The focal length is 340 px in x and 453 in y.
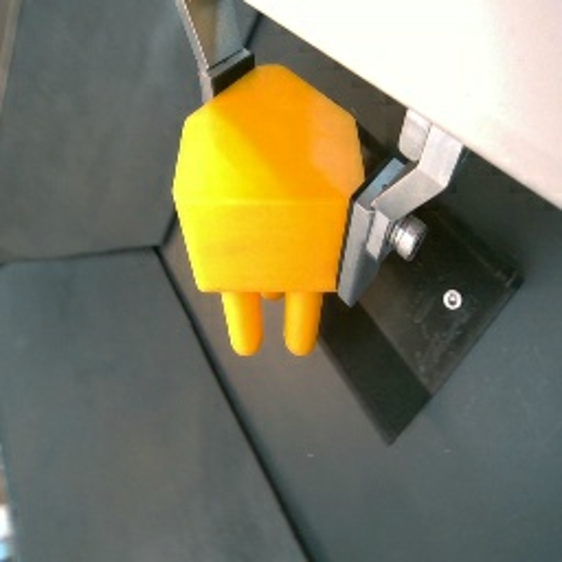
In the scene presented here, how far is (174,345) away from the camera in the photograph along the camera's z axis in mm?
371

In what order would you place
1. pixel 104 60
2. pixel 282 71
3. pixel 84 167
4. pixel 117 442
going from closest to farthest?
pixel 282 71 < pixel 117 442 < pixel 104 60 < pixel 84 167

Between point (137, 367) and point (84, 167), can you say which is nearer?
point (137, 367)

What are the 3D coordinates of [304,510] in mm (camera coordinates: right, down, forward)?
(25, 149, 295)

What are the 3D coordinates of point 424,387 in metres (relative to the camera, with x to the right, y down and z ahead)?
(0.102, 0.054, 0.231)

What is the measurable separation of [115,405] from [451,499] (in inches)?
11.99

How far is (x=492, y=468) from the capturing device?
0.695 feet

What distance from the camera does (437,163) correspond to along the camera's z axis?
0.08 metres

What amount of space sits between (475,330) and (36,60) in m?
0.45

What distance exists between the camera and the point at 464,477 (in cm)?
22.1

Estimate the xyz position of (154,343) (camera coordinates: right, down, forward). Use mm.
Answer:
(-131, 51, 374)

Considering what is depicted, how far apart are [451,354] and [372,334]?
0.171ft

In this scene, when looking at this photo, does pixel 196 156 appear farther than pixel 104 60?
No

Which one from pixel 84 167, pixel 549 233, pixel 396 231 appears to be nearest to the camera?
pixel 396 231

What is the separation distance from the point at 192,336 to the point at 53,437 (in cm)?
15.1

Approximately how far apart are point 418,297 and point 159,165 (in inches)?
11.57

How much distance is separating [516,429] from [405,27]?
21.7 cm

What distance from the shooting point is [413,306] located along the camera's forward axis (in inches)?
9.30

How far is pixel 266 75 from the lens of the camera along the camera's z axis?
132 mm

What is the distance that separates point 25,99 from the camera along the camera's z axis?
0.37 metres

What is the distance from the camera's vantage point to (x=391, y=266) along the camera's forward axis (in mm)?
246

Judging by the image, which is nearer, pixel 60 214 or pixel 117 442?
pixel 117 442

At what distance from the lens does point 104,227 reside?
1.366 ft
